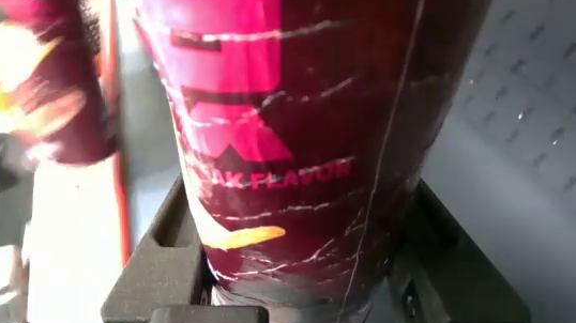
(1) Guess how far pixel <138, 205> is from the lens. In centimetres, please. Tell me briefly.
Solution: It's 26.5 cm away.
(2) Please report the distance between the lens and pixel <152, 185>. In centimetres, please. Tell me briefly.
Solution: Roughly 27.9 cm.
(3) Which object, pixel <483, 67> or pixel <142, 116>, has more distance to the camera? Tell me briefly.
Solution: Pixel <142, 116>, by depth.
